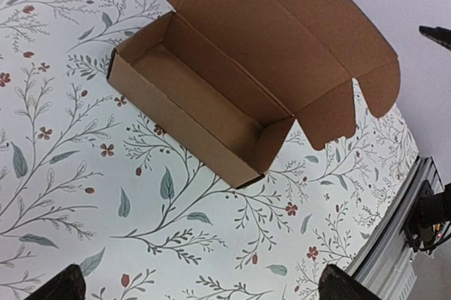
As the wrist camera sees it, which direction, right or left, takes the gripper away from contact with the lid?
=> Left
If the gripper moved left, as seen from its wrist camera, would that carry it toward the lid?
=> No
